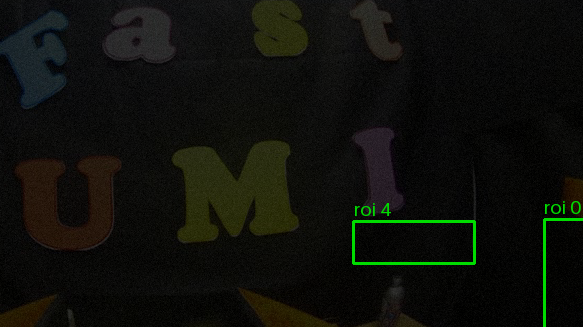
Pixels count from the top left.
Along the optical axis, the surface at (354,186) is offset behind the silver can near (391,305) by 20.0cm.
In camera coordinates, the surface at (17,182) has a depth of 63.9cm.
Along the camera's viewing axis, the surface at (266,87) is 91.5cm out.
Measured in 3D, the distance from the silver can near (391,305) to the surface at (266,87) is 71.9cm.
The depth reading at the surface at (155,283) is 71.7cm.
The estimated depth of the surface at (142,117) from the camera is 78.8cm.
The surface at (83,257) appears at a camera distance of 66.9cm.
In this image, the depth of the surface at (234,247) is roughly 79.2cm.
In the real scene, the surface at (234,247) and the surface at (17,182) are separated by 60.0cm, point to point.
